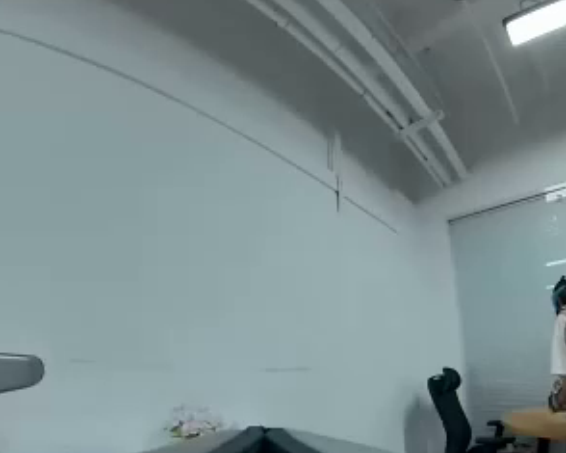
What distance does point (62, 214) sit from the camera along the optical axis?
0.775 metres

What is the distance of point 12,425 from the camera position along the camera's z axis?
1.506 ft

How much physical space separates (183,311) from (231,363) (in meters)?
0.272

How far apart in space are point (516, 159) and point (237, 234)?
2.548m

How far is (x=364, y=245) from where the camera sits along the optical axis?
190.2 cm

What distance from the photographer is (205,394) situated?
866 millimetres

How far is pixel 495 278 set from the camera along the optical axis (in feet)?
6.806

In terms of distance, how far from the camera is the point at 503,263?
207.5 cm

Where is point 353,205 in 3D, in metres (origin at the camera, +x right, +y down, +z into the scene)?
(0.469, -0.148, 1.959)

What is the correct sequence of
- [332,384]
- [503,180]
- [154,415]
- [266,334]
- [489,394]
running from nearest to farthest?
[154,415]
[266,334]
[332,384]
[489,394]
[503,180]

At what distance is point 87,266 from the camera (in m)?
0.774

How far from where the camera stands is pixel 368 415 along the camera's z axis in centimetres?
141.3

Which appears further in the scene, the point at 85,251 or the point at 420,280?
the point at 420,280

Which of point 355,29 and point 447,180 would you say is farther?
point 447,180

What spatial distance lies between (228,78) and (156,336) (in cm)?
137.0

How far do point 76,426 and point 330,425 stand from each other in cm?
112.2

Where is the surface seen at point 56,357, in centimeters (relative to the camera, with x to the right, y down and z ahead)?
(-62.8, 33.4, 61.5)

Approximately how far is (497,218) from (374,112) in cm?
152.6

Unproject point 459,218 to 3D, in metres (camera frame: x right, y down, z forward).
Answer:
(1.595, -0.120, 2.478)

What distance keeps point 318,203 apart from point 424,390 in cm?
170.8

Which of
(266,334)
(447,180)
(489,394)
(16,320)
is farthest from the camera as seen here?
(447,180)

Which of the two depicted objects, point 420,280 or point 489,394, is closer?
point 489,394

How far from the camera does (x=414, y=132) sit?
6.707ft
